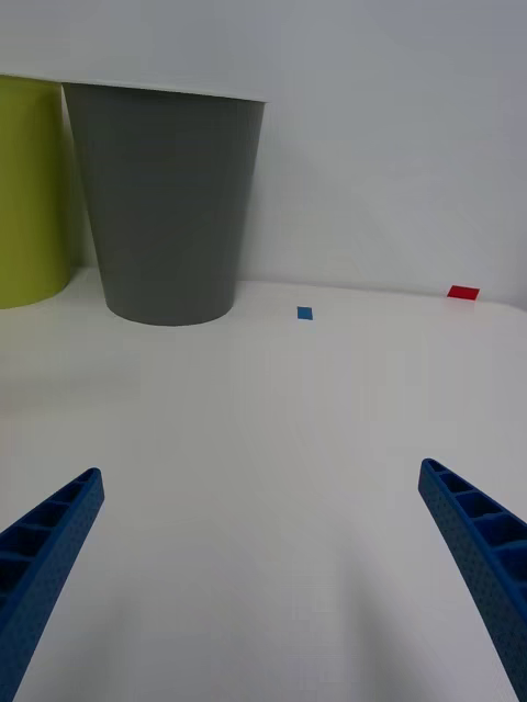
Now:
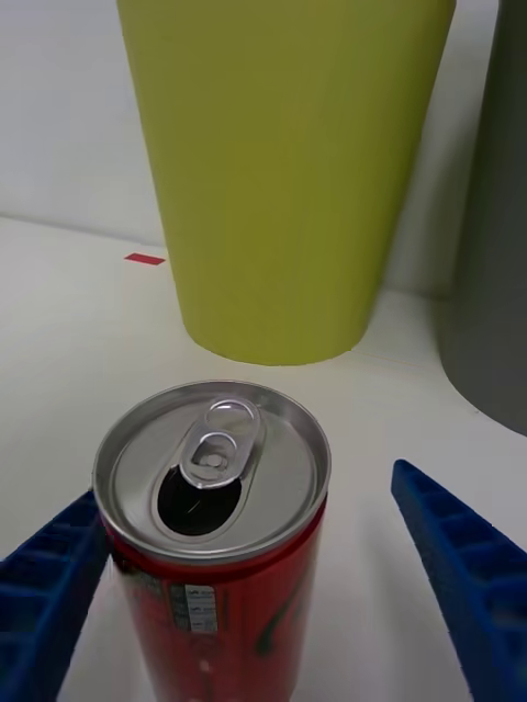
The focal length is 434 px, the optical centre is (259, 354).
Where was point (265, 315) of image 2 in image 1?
out of view
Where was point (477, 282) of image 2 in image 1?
[94, 245]
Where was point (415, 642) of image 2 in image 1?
[40, 391]
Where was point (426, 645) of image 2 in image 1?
[45, 391]
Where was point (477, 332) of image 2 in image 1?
[103, 273]
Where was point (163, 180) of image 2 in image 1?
out of view
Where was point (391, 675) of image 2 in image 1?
[24, 400]
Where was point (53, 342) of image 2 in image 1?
out of view
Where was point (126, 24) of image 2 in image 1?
out of view
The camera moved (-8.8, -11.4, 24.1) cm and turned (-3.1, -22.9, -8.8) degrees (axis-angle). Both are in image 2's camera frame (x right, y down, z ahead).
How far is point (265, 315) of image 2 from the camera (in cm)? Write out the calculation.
Same point in image 1: out of view, so can't triangulate
Estimated depth ≈ 28.4 cm
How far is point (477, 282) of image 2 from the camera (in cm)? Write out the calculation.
Same point in image 1: (94, 245)
Lens distortion: small
With the camera's turn undone = (94, 245) rotated by (3.1, 22.9, 8.8) degrees = (292, 217)
Shift in x = 292 - 477 = -185 px
Pixels from centre = 292 - 259 = 33 px
Depth = (focal length × move right - pixels from centre × move ahead) / shift = (434 × (-8.8) - 33 × 24.1) / (-185) = (-3819.2 - 795.3) / (-185) = -4614.5 / (-185) = 24.9 cm
